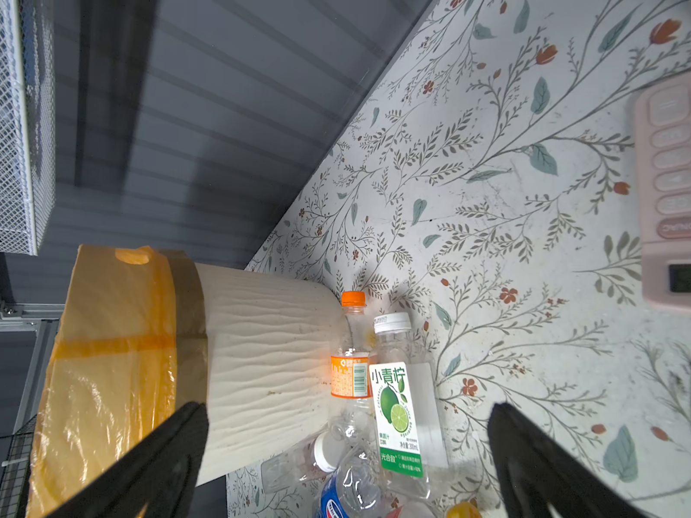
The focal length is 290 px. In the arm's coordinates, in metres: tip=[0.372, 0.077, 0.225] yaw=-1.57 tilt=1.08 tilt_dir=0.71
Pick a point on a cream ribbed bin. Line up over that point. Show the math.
Cream ribbed bin: at (263, 350)
Spot straight below the gripper: (556, 370)
Gap right in the image ≈ -0.231 m
Gap up in the image ≈ 0.013 m
Image right, in the arm's axes = (cos(yaw), sin(yaw)) = (cos(-1.57), sin(-1.57)) = (0.001, -1.000)
Image up, in the arm's axes = (-sin(yaw), cos(yaw)) = (1.000, 0.001)
Move = gap right · image right + gap up · image up = -0.231 · (0.001, -1.000) + 0.013 · (1.000, 0.001) = (0.013, 0.231) m
Goal = tip + move = (0.372, 0.077) + (0.013, 0.231) = (0.385, 0.308) m
Length of the move = √(0.013² + 0.231²) = 0.231 m
Already lined up (within 0.02 m)? 0.231 ≥ 0.02, so no
